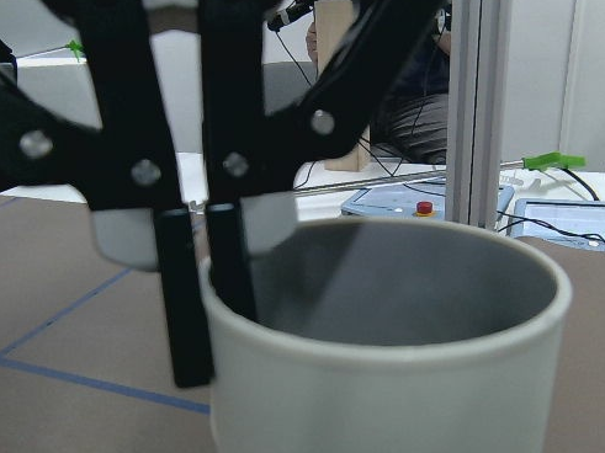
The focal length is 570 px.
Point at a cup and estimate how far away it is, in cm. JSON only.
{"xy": [380, 405], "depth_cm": 10.2}
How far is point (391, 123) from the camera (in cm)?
165.9
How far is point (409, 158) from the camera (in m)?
1.63
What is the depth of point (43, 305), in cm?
64.4
